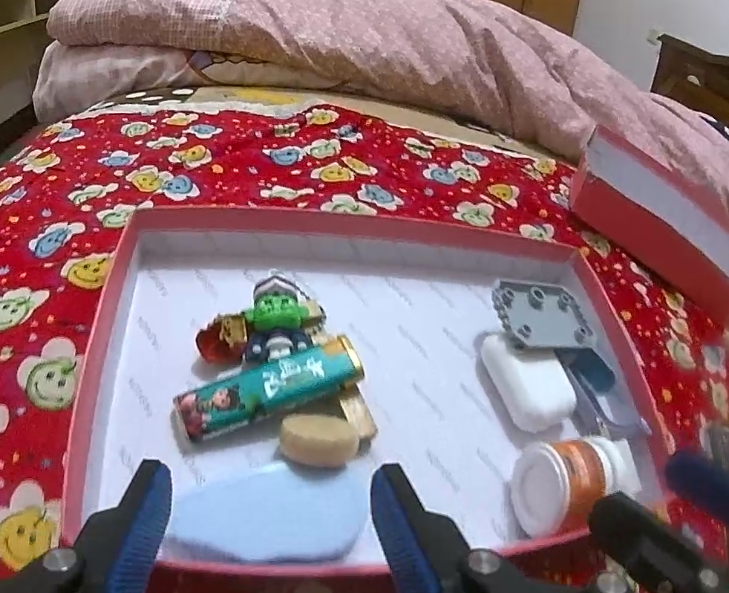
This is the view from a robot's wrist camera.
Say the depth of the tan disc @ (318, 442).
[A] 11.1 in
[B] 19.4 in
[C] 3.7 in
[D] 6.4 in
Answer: D
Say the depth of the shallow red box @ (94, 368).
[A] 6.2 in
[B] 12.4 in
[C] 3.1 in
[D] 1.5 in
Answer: A
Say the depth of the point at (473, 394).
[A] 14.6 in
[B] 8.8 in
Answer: B
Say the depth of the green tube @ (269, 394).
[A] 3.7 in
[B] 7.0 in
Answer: B
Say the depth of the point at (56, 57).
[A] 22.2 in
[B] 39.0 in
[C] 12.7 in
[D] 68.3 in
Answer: A
